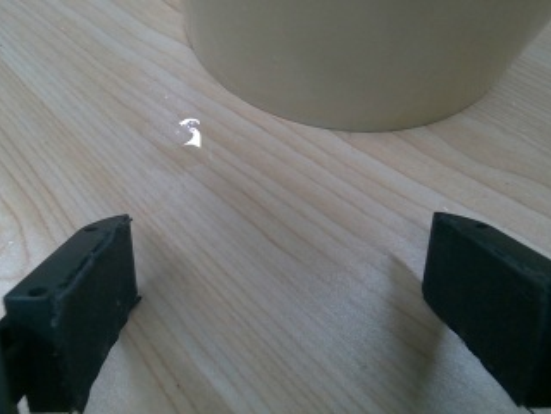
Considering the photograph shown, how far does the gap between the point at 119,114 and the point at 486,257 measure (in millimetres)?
118

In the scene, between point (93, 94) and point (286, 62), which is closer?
point (286, 62)

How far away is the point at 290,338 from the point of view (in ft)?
0.32

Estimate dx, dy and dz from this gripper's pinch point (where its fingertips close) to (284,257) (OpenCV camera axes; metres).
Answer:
(0.002, 0.006, -0.005)

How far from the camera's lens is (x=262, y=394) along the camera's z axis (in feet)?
0.29

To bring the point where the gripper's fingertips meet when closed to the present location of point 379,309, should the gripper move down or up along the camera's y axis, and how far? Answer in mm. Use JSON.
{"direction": "down", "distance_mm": 19}

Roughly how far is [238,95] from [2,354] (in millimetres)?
108

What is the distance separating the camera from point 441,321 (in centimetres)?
10.2

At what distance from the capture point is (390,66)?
10.6 cm

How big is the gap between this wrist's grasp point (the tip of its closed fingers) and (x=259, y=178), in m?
0.02

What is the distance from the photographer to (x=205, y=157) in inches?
4.81

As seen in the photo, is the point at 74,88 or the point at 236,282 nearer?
the point at 236,282

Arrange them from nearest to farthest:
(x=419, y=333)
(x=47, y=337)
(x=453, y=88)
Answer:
(x=47, y=337), (x=419, y=333), (x=453, y=88)

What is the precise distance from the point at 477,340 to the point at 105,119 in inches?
4.93

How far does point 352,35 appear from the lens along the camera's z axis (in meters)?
0.10

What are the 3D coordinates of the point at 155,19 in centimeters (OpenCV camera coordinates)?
(-5.1, -7.9, 15.5)

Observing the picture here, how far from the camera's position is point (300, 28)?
9.9cm

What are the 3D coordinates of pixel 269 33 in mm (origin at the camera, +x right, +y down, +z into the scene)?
(-2, -49, 105)

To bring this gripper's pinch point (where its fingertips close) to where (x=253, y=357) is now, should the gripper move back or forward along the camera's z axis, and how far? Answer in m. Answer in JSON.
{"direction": "back", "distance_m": 0.019}

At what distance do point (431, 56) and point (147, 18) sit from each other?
0.12m

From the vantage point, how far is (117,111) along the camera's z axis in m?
0.13

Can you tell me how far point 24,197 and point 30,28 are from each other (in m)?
0.08

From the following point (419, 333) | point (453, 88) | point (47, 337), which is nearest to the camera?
point (47, 337)

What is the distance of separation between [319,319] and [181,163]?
6.5 cm

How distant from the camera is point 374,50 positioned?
10.1cm

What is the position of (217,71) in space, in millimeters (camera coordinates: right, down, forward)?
(-21, -49, 135)

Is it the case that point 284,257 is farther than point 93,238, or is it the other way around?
point 284,257
